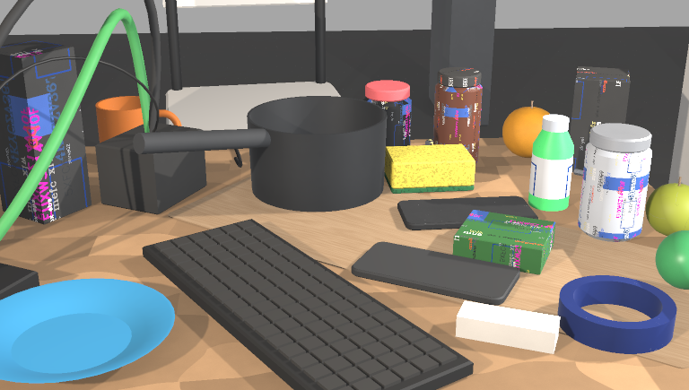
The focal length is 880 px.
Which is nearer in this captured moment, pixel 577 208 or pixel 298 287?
pixel 298 287

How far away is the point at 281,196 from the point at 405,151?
17.8cm

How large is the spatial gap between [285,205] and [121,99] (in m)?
0.31

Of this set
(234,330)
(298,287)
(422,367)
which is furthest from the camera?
(298,287)

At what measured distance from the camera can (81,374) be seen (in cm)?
68.6

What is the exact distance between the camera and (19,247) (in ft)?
3.08

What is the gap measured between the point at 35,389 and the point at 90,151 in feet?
1.96

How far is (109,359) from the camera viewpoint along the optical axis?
2.378 feet

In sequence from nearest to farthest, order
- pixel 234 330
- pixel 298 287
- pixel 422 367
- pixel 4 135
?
pixel 422 367
pixel 234 330
pixel 298 287
pixel 4 135

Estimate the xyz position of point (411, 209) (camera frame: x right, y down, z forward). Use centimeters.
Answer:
(7.7, 1.7, 101.3)

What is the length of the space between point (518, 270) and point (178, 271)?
1.093 ft

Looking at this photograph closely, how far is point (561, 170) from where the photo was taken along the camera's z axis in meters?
1.01

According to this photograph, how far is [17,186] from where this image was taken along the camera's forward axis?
1.00 meters

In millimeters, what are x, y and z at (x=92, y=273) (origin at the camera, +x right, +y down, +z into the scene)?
(-252, 79, 879)

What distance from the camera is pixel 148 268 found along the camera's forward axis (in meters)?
0.89

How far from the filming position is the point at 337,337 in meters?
0.73

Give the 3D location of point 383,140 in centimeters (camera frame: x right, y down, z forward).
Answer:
(4.7, -6.6, 105.4)

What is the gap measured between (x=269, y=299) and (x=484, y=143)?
57.2 cm

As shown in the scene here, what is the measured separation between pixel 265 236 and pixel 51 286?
220mm

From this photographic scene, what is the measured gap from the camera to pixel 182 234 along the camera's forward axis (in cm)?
97.0

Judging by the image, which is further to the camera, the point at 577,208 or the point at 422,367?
the point at 577,208

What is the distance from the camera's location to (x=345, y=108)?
3.746 feet
